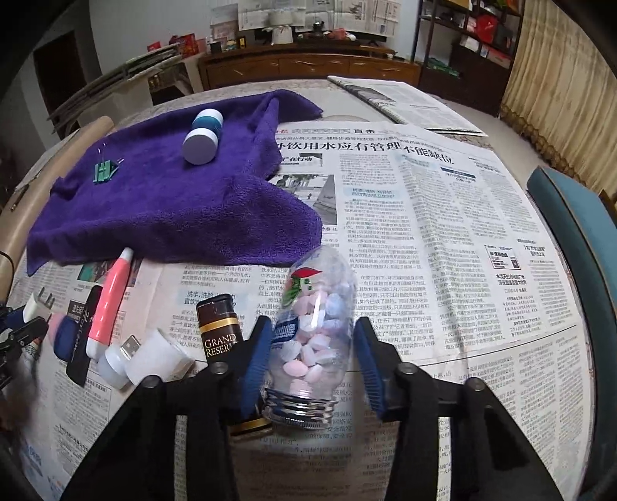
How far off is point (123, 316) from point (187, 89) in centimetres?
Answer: ~214.8 cm
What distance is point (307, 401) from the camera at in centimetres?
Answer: ~8.4 cm
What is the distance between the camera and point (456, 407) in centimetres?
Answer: ~6.1 cm
